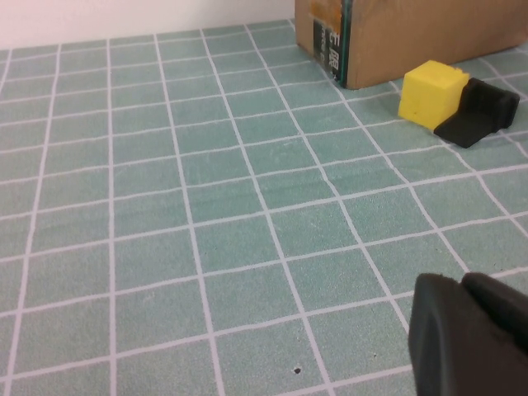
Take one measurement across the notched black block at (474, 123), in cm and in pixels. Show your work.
Real size ≈ 5.1 cm
Opposite edges: (459, 145), (499, 88)
Size in pixels = √((499 - 459)² + (145 - 88)²) = 70 px
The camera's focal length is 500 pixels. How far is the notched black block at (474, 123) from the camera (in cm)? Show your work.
Depth = focal length · real size / size in pixels = 500 · 5.1 / 70 = 36.4 cm
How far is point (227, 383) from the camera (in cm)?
23.9
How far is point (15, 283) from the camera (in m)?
0.299
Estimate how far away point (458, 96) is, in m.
0.385
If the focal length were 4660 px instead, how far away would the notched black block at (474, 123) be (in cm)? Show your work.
Depth = focal length · real size / size in pixels = 4660 · 5.1 / 70 = 339.5 cm
